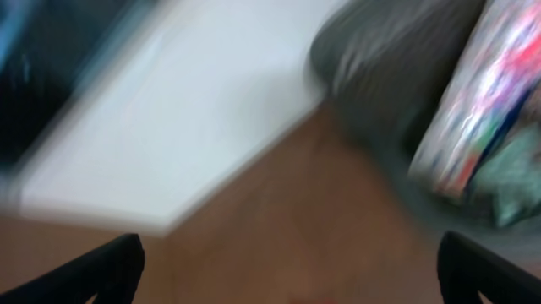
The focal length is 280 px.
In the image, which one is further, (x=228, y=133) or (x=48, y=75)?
(x=228, y=133)

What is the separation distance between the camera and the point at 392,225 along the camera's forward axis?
0.47m

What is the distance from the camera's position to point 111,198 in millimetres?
730

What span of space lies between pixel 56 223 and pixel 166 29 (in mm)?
527

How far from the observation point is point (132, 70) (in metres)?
0.47

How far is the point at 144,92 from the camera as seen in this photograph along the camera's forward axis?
0.51 meters

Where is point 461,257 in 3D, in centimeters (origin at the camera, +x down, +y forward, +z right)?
(3.1, 7.9, 5.5)

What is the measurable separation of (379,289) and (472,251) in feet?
1.45

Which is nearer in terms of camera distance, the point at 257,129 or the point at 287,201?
the point at 287,201

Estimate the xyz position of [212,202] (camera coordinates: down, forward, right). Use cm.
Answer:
(13.4, 74.0, -16.2)

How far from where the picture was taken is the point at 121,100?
51.0 cm

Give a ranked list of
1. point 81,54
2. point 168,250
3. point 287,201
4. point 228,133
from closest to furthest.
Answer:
point 81,54 → point 287,201 → point 228,133 → point 168,250

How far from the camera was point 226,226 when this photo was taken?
68.5 cm

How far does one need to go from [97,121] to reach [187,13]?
27.9 cm

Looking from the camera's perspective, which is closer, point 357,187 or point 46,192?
point 357,187

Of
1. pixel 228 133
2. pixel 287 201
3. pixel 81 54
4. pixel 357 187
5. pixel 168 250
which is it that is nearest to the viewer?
pixel 81 54

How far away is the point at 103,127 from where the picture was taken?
543mm

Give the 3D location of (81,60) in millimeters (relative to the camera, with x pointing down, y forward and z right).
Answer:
(-149, 439, -309)

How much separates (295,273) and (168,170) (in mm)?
407

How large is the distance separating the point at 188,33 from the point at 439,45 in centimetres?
39.6

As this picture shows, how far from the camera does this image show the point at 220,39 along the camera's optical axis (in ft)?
1.55

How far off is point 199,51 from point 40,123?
0.33m

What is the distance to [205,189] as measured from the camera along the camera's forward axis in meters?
0.81
